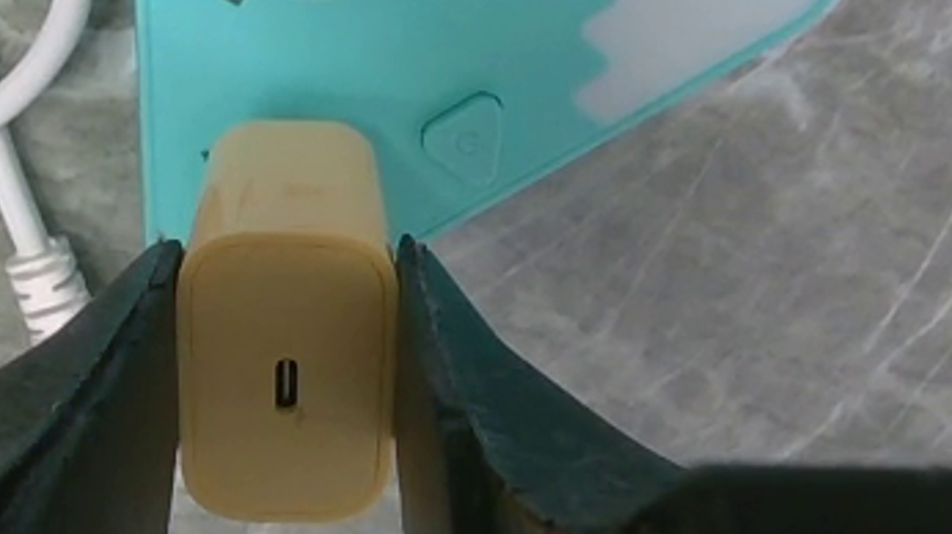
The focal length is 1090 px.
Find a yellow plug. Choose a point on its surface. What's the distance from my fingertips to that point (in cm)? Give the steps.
Where the fingertips would meet: at (286, 269), depth ≈ 14.9 cm
Yellow plug: at (290, 276), depth ≈ 13.1 cm
Forward = object depth - fingertip depth = 13.1 - 14.9 = -1.8 cm
Right of the fingertips ≈ 0.1 cm
Down from the fingertips ≈ -0.1 cm
Distance = √(forward² + right² + down²) = √((-1.8)² + 0.1² + (-0.1)²) = 1.8 cm
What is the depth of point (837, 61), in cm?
24.3
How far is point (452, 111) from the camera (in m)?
0.176
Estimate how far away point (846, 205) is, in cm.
25.9
